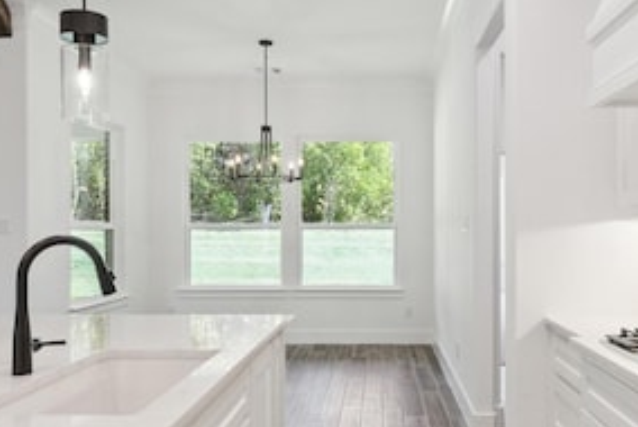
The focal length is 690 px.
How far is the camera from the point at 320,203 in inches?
296

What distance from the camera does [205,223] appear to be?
25.2 feet

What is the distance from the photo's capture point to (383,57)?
258 inches

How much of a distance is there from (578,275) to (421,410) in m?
2.14

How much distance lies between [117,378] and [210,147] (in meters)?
5.64

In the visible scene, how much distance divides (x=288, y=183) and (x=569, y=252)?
4751 mm

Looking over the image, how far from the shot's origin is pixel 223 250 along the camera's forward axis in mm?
7642

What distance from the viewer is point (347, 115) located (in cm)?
744

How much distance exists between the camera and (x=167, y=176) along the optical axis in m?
7.70

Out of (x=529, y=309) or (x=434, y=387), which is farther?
(x=434, y=387)

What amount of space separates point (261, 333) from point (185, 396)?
0.90m

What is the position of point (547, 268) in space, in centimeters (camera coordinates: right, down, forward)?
(101, 24, 294)

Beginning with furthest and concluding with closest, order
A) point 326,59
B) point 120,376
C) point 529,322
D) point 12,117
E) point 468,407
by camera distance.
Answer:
point 326,59
point 12,117
point 468,407
point 529,322
point 120,376

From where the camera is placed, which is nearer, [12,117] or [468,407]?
[468,407]

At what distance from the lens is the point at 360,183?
746 cm

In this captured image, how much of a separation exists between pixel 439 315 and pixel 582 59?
4018 mm

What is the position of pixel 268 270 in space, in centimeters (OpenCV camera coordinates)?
(-52, 63, 756)

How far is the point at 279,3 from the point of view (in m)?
5.04

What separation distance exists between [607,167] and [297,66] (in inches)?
175

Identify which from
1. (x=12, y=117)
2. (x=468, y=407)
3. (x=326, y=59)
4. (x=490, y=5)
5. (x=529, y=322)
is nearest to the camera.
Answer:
(x=529, y=322)

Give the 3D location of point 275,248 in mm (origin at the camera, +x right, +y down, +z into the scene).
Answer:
(-448, 383, 7559)

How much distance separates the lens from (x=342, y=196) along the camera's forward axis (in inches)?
295

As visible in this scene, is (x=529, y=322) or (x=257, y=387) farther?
(x=529, y=322)
